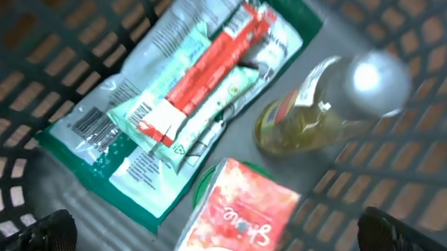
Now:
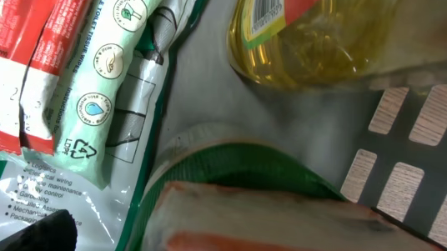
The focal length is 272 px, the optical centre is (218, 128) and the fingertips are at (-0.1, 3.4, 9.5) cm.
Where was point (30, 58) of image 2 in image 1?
[181, 108]
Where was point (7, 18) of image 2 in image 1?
[179, 93]
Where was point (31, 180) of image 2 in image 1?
[142, 159]
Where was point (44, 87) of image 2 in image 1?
[182, 120]
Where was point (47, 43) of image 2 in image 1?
[189, 105]
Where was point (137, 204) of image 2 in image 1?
[186, 188]
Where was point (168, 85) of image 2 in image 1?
[219, 137]
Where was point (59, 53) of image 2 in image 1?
[191, 110]
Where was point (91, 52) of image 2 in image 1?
[200, 113]
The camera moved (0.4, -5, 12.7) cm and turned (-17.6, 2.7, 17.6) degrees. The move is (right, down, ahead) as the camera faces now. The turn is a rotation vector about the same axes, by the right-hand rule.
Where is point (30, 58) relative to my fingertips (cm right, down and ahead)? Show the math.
Same point in image 1: (181, 108)
Lens distortion: small
Without the rotation = (181, 108) rotated by (17.6, -2.7, -17.6) degrees = (147, 36)
Disparity in x = 147 - 30 = 117 px
Pixels from centre = 147 - 218 = -71 px
Depth = (focal length * move right - pixels from centre * move ahead) / disparity = (272 * 0.4 - (-71) * 12.7) / 117 = (108.8 - (-901.7)) / 117 = 1010.5 / 117 = 8.6 cm
Right of the camera = (x - centre x) * depth / focal length = (30 - 218) * 8.6 / 272 = -5.9 cm
Down from the camera = (y - centre y) * depth / focal length = (58 - 128) * 8.6 / 272 = -2.2 cm
From the fingertips = (right, down, depth) - fingertips = (-5.9, -2.2, 8.6) - (-0.1, 3.4, 9.5) = (-5.8, -5.6, -0.9) cm
Between the fingers? no
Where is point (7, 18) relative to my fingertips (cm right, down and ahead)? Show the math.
Same point in image 1: (179, 93)
Lens distortion: small
Without the rotation = (179, 93) rotated by (17.6, -2.7, -17.6) degrees = (139, 20)
Disparity in x = 139 - 7 = 132 px
Pixels from centre = 139 - 218 = -79 px
Depth = (focal length * move right - pixels from centre * move ahead) / disparity = (272 * 0.4 - (-79) * 12.7) / 132 = (108.8 - (-1003.3)) / 132 = 1112.1 / 132 = 8.4 cm
Right of the camera = (x - centre x) * depth / focal length = (7 - 218) * 8.4 / 272 = -6.5 cm
Down from the camera = (y - centre y) * depth / focal length = (18 - 128) * 8.4 / 272 = -3.4 cm
From the fingertips = (right, down, depth) - fingertips = (-6.5, -3.4, 8.4) - (-0.1, 3.4, 9.5) = (-6.4, -6.8, -1.1) cm
Between the fingers? no
